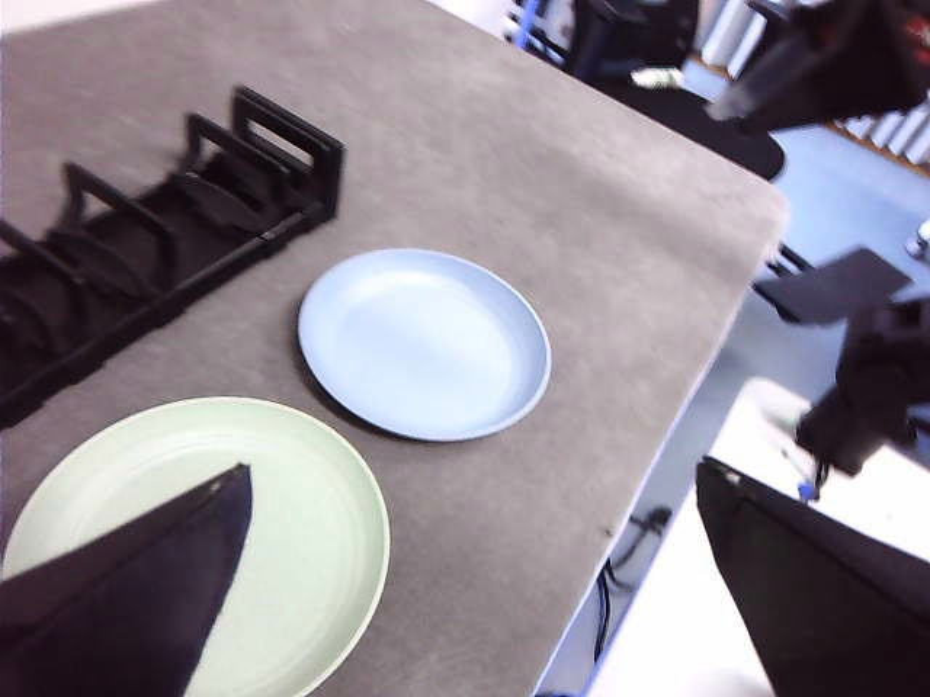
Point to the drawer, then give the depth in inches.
I can't tell, because I don't see any drawer.

Point to the blue plate.
(426, 343)

